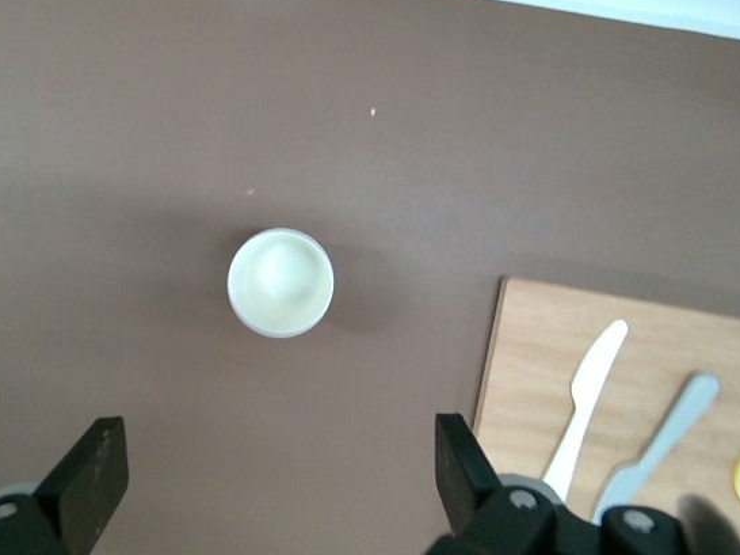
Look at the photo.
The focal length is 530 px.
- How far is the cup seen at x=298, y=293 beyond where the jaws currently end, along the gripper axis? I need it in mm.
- 263 mm
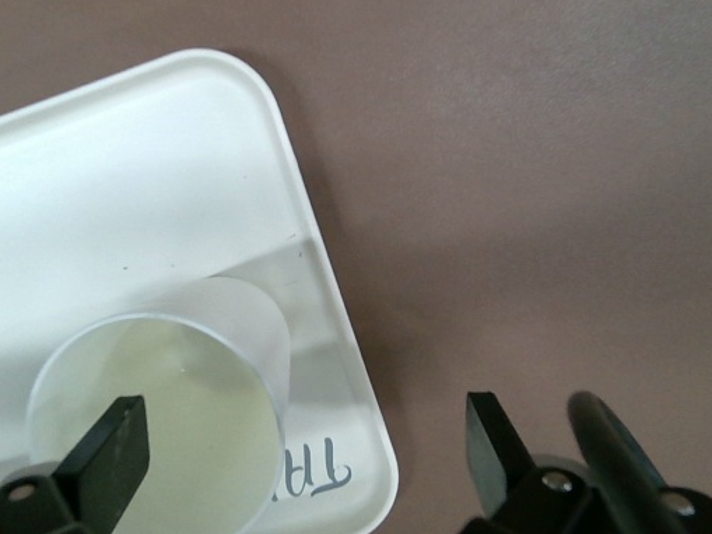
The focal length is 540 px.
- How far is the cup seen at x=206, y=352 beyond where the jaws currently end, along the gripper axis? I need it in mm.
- 68 mm
